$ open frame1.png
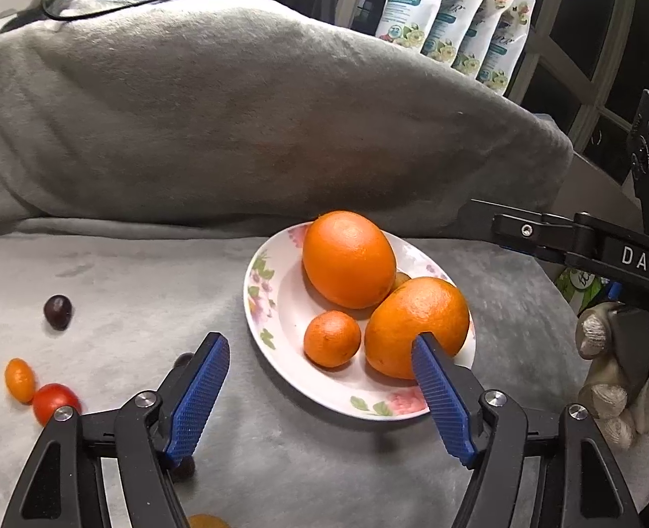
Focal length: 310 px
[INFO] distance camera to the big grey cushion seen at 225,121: 19.6 centimeters
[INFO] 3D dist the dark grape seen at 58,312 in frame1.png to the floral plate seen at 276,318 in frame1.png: 15.8 centimeters
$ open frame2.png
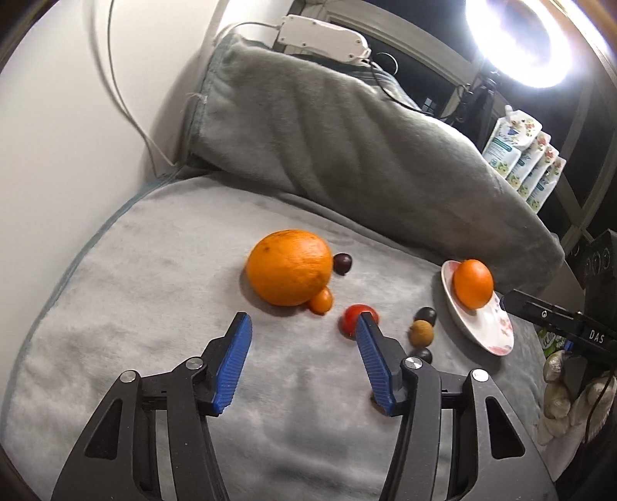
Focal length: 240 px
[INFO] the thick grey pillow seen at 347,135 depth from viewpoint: 26.0 centimeters
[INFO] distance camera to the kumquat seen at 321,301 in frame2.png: 20.8 centimeters
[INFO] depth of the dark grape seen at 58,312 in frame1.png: 15.1 centimeters
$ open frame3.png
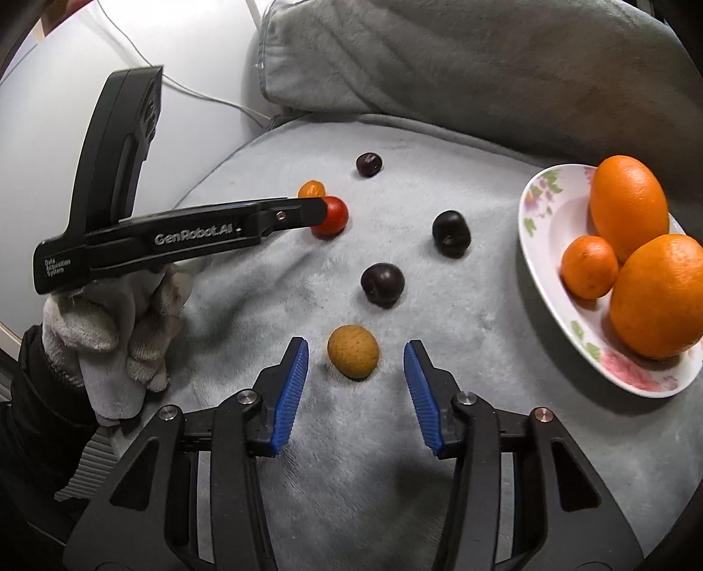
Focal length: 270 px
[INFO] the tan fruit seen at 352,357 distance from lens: 12.5 centimeters
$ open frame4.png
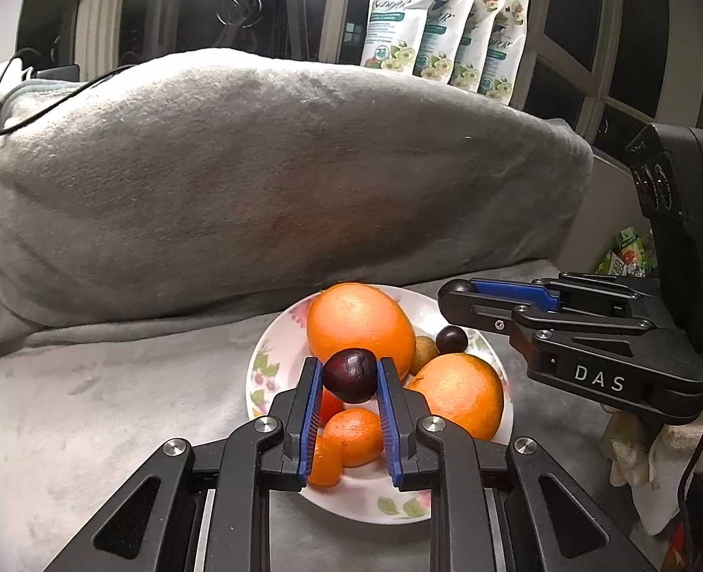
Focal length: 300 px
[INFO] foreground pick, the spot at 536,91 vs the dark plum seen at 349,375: the dark plum seen at 349,375
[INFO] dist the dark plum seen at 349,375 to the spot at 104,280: 19.3 centimeters
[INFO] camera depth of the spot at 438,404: 13.4 centimeters
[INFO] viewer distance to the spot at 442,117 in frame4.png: 19.8 centimeters
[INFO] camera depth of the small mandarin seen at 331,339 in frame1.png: 18.3 centimeters
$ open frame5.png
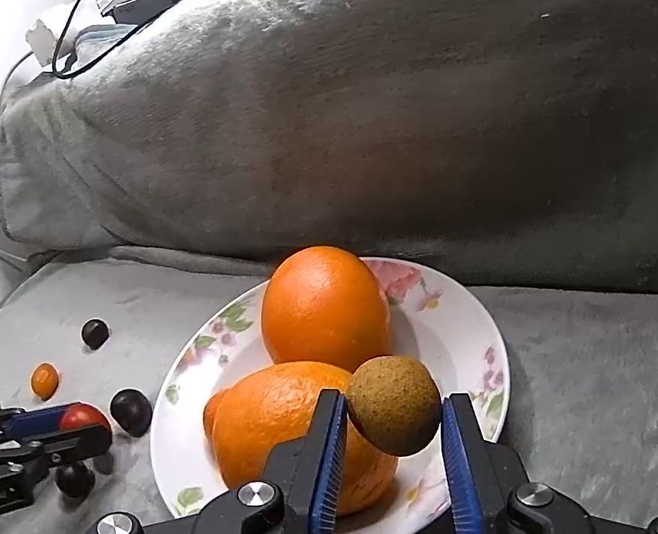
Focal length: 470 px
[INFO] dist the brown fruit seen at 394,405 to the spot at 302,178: 18.3 centimeters
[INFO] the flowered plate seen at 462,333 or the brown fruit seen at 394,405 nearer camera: the brown fruit
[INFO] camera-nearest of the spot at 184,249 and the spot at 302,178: the spot at 302,178
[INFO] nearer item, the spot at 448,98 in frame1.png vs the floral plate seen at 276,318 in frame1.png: the floral plate seen at 276,318 in frame1.png
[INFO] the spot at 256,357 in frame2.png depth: 16.1 centimeters
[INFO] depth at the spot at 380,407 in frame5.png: 11.1 centimeters
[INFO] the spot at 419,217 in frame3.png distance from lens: 19.1 centimeters
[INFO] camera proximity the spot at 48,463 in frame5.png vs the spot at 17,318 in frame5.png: the spot at 48,463 in frame5.png
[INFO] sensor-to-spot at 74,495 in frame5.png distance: 22.7 centimeters
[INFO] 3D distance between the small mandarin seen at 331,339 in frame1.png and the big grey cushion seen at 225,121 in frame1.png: 16.5 centimeters
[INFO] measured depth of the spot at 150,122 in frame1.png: 17.8 centimeters
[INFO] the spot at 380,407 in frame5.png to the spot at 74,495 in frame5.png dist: 23.0 centimeters
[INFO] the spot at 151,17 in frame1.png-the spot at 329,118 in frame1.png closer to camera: the spot at 151,17 in frame1.png
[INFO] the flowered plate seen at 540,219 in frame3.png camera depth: 13.7 centimeters
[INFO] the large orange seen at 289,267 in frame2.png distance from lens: 17.0 centimeters
